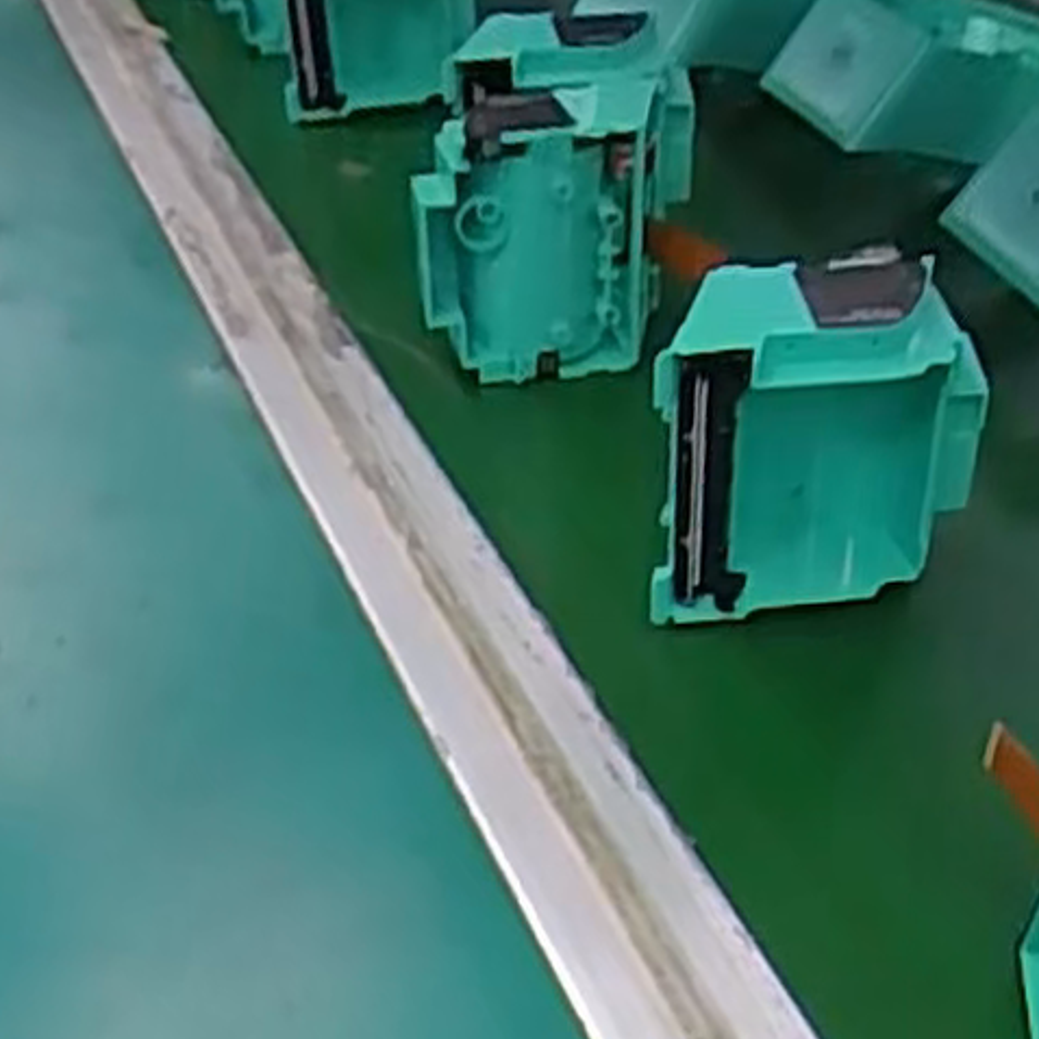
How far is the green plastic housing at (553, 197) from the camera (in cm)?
48.1
